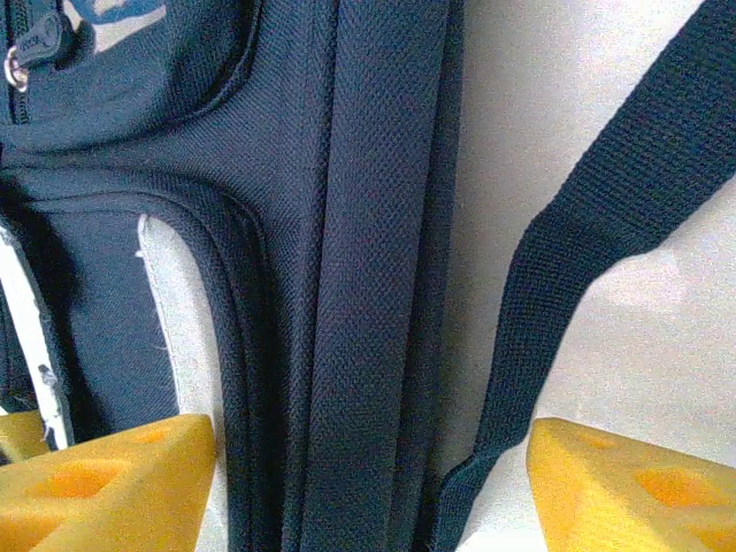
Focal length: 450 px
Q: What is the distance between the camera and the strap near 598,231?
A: approx. 10 cm
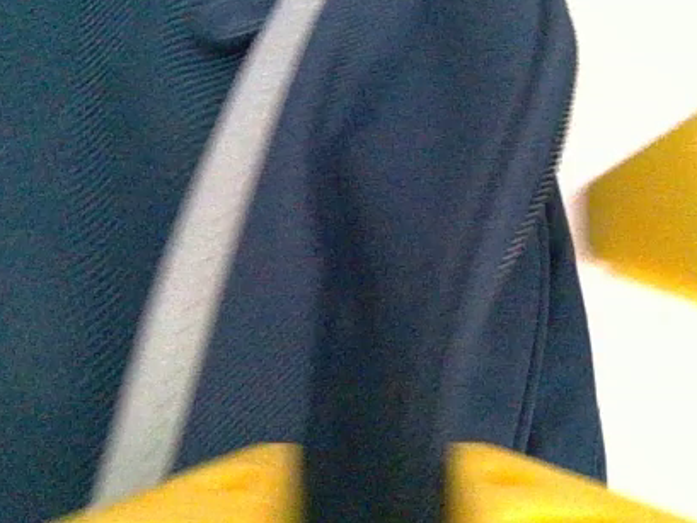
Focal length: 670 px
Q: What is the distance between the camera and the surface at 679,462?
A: approx. 33 cm
